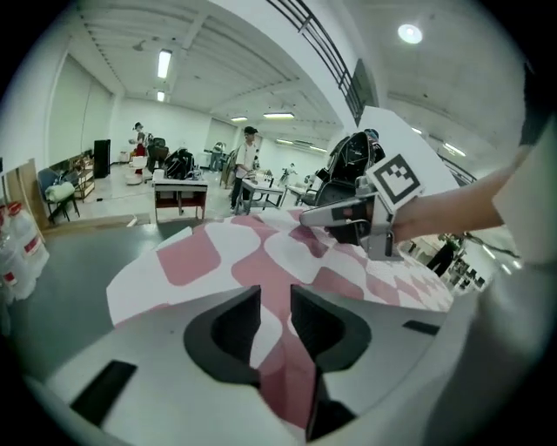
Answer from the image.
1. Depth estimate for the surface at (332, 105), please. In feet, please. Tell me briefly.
Close to 6.4 ft.
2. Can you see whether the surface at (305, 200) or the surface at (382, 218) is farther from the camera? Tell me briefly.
My answer is the surface at (305, 200).
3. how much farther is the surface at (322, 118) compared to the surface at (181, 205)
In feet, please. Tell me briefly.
The gap is 5.6 ft.
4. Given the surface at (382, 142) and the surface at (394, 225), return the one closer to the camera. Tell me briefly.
That's the surface at (394, 225).
